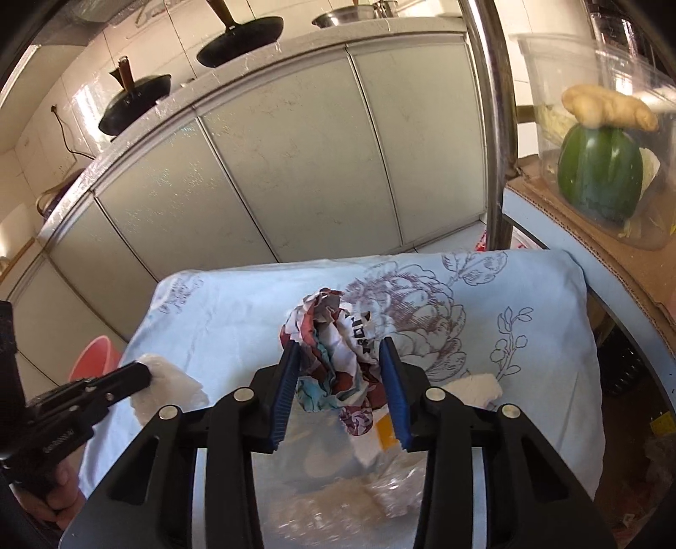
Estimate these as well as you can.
Operator: Give the depth of the spot at pixel x=432, y=343 relative to the camera. Measure in inches. Roughly is fine. Leave out the unit.
Robot: 7
Operator: Give the depth of the spot at pixel x=191, y=406 relative to the camera. Measure in inches. Roughly is fine. Leave out the unit.
Robot: 6
Operator: Give the depth of the spot at pixel x=194, y=106 relative to the camera. Measure in inches. Roughly is fine. Leave out the unit.
Robot: 18
Operator: Give the depth of the spot at pixel x=409, y=339 relative to the camera. Measure in inches. Roughly is fine. Leave out the unit.
Robot: 7
